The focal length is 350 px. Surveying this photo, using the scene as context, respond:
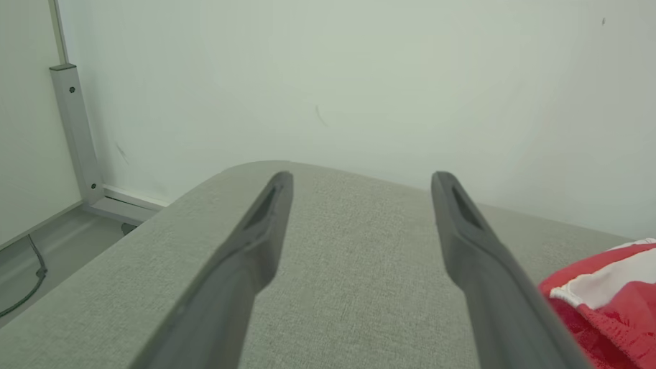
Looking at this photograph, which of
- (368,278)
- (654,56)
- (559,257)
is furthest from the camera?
(654,56)

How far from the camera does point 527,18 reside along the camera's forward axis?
43.3cm

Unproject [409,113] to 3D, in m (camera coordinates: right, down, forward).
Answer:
(0.129, -0.114, 0.543)

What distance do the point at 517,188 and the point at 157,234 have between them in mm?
507

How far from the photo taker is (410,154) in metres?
0.574

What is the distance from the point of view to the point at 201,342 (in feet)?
0.208

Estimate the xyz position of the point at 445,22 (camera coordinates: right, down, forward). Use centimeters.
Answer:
(16.7, -23.2, 46.7)

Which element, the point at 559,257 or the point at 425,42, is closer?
the point at 559,257

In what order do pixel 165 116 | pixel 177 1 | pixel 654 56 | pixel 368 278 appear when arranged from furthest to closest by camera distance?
pixel 165 116 > pixel 177 1 > pixel 654 56 > pixel 368 278

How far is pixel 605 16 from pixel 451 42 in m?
0.201

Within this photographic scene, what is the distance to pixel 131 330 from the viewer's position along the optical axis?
0.817 feet

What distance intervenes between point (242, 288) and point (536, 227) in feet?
1.286

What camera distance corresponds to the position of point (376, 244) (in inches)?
12.81

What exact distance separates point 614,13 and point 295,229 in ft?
1.597

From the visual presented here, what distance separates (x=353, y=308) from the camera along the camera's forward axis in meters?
0.262

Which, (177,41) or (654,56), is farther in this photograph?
(177,41)

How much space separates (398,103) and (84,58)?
621 millimetres

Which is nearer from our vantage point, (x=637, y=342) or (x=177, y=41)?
(x=637, y=342)

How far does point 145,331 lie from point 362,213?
210 mm

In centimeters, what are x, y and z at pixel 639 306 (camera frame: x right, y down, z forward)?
(19.0, 7.5, 20.1)

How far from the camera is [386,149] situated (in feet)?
1.913

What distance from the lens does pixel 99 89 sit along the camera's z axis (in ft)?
2.342

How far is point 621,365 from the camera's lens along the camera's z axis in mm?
181
